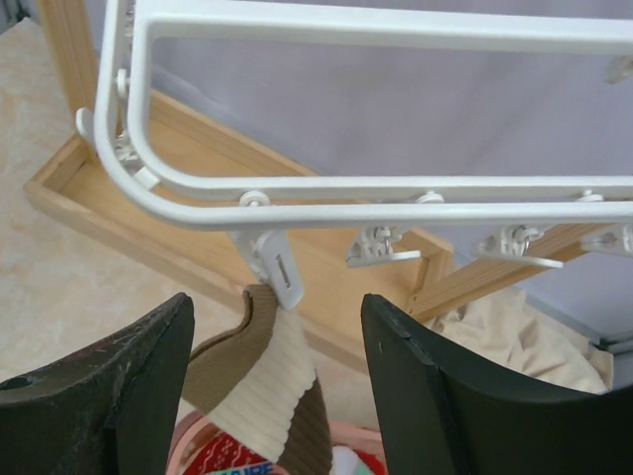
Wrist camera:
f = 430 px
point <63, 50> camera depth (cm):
41.6
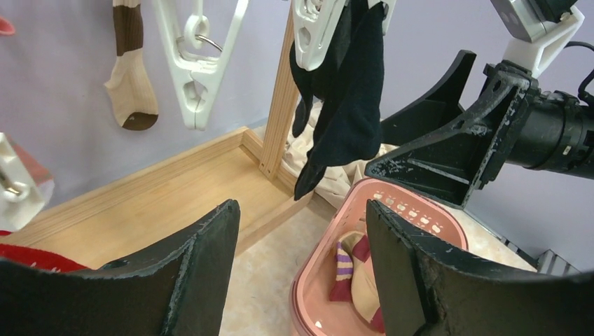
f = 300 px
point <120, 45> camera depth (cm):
44.7
